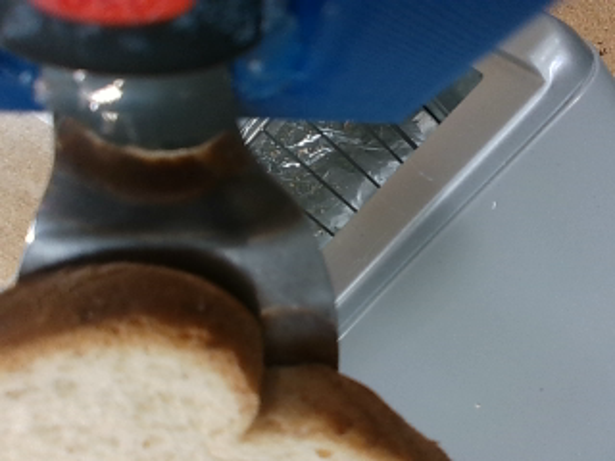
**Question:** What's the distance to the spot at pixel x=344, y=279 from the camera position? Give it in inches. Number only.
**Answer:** 8

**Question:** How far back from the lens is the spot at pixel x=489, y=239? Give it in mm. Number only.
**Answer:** 208

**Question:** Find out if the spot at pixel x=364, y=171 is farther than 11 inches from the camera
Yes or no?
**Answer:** Yes.

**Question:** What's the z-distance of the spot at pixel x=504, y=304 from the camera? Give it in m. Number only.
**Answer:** 0.22

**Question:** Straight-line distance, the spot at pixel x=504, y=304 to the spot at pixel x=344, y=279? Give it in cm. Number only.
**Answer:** 6

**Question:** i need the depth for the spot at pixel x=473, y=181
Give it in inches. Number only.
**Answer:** 8

